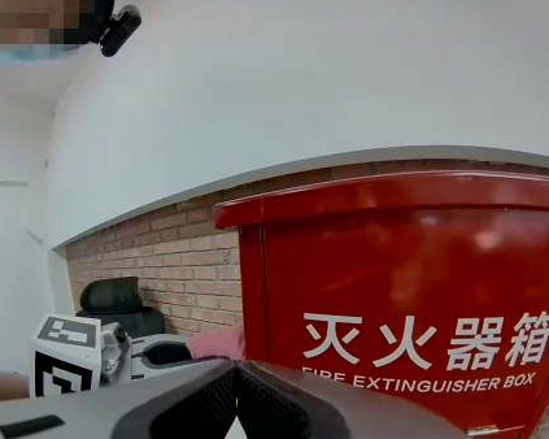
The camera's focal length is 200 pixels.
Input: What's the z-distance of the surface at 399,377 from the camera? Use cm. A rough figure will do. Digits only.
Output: 12
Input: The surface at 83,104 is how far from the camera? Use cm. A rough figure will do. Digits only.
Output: 96
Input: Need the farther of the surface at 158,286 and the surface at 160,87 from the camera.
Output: surface at 158,286
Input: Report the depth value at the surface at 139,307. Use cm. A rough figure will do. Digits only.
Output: 70
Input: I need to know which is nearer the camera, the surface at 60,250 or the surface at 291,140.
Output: surface at 291,140
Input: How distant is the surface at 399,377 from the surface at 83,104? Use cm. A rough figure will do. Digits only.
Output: 194
